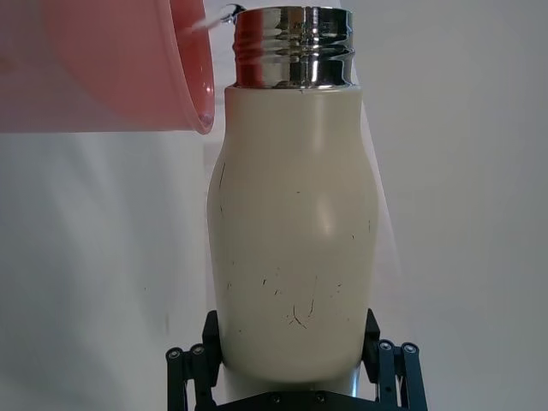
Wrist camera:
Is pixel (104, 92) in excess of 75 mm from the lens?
yep
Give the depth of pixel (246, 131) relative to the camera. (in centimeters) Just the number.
10.8
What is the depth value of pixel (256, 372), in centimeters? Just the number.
14.1
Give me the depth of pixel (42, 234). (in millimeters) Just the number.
150
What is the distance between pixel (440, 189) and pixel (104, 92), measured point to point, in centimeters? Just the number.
62.1
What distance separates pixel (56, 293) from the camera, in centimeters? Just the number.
15.5
